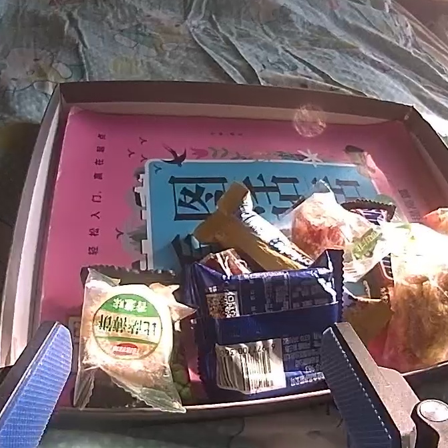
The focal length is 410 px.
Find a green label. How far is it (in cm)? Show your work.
Location: (128, 326)
Endpoints: (93, 326), (163, 326)
Apparent span = 163 - 93 = 70 px
True span ≈ 2.6 cm
Depth = focal length * true span / apparent span = 410 * 2.6 / 70 = 15.2 cm
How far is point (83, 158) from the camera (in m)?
0.26
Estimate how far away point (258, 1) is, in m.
0.49
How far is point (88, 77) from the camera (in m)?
0.33
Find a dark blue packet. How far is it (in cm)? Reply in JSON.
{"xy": [262, 323], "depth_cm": 16.2}
